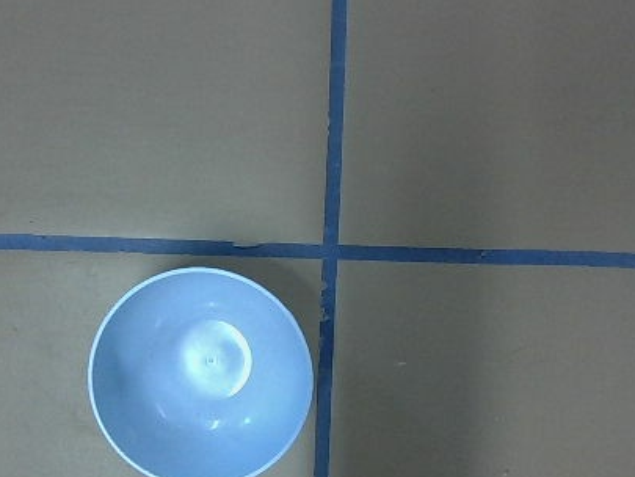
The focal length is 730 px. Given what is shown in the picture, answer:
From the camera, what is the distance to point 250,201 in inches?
19.24

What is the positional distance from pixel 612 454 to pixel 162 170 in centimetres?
36.3

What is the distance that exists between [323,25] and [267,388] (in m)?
0.242

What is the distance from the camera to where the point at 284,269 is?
0.492 meters

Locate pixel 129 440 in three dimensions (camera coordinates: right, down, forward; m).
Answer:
(-0.120, 0.128, 0.455)

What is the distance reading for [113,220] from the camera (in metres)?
0.488

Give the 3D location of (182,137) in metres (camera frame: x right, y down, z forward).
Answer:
(-0.090, -0.067, 0.485)

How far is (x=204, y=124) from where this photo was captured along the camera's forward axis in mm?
485

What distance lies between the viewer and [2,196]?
0.485 m

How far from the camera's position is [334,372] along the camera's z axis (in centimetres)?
49.6

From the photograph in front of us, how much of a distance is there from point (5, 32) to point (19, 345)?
0.209 metres

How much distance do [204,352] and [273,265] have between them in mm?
76

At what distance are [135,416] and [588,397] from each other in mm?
305

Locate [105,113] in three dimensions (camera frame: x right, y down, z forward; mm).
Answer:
(-140, -82, 483)

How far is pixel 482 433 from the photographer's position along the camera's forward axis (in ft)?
1.632

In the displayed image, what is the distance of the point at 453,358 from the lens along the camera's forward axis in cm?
49.5

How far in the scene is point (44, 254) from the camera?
48.8 cm

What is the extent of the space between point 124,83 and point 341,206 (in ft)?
0.538
